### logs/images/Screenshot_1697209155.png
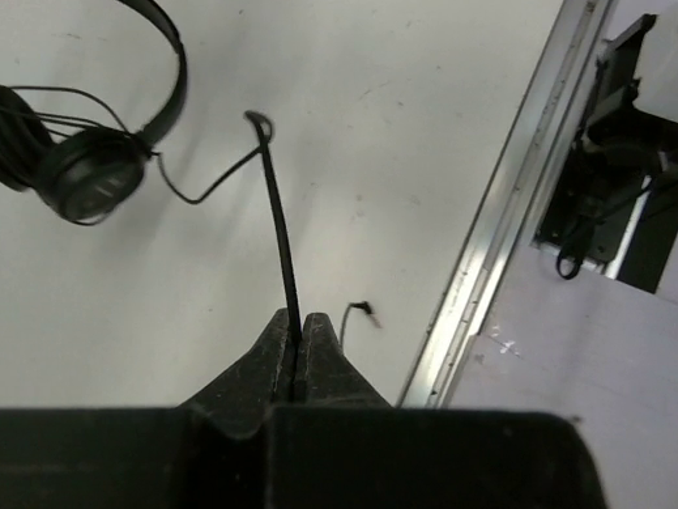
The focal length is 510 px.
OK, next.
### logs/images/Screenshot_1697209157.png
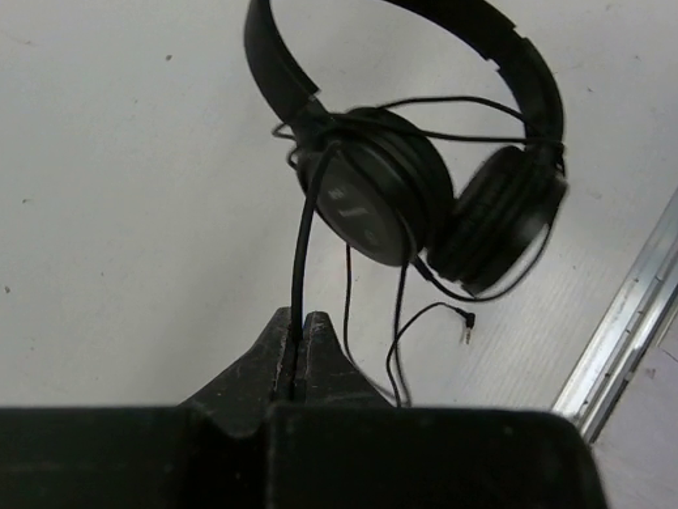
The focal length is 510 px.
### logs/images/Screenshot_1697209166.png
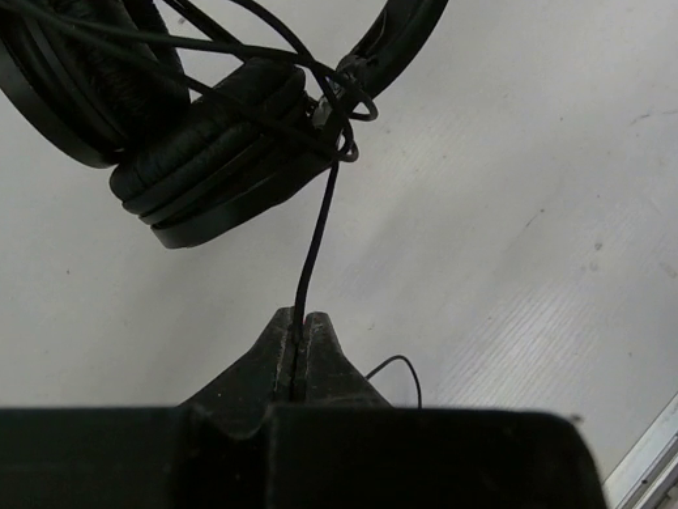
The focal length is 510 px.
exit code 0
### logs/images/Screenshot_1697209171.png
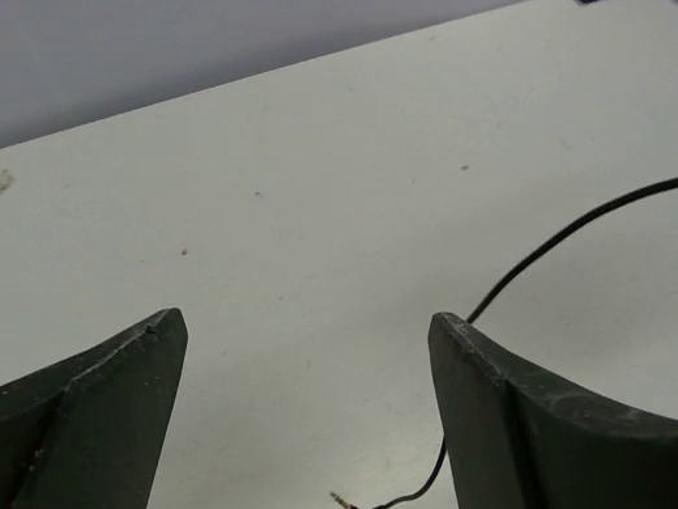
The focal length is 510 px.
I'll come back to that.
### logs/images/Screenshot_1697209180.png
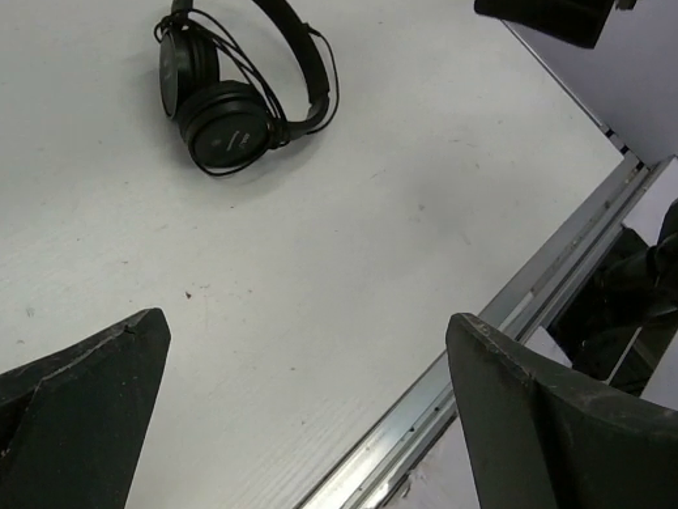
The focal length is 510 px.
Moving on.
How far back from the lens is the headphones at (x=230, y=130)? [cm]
Roughly 37.2 centimetres from the viewpoint.
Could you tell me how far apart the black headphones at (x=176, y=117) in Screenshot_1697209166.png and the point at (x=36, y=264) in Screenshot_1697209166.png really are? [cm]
Roughly 31.8 centimetres.
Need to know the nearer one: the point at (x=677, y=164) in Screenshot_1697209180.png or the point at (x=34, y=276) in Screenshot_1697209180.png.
It looks like the point at (x=34, y=276) in Screenshot_1697209180.png is nearer.
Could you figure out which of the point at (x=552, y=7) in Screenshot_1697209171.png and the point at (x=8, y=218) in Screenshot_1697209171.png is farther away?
The point at (x=552, y=7) in Screenshot_1697209171.png sits farther back.
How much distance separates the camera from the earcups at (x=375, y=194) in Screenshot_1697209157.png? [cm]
Depth: 20.1 centimetres.
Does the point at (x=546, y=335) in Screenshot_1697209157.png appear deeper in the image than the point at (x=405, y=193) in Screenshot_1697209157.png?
Yes.
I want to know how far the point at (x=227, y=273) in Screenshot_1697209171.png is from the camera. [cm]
I'd say 45.5 centimetres.
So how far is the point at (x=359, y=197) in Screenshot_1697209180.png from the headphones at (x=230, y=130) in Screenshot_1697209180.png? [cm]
It's about 13.7 centimetres.
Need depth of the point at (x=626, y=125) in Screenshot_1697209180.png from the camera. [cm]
I'd say 71.4 centimetres.
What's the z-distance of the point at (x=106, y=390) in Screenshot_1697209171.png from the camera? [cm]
It's 9.8 centimetres away.
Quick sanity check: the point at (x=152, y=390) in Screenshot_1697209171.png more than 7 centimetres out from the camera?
Yes.
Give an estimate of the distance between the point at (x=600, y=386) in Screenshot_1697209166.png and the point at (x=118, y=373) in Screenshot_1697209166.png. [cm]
It comes to 36.5 centimetres.
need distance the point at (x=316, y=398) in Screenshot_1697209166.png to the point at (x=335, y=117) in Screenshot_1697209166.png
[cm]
roughly 11.4 centimetres
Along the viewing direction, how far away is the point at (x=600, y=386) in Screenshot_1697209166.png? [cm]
37.3 centimetres from the camera.
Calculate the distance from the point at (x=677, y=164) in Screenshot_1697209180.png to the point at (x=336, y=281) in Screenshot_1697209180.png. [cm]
The distance is about 55.2 centimetres.
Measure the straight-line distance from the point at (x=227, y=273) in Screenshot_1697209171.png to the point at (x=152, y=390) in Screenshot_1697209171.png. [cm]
Around 33.6 centimetres, point to point.
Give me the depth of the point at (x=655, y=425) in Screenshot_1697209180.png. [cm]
I'd estimate 6.7 centimetres.
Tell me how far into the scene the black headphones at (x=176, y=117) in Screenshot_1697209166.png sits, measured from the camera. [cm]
The camera is 16.8 centimetres from the black headphones at (x=176, y=117) in Screenshot_1697209166.png.
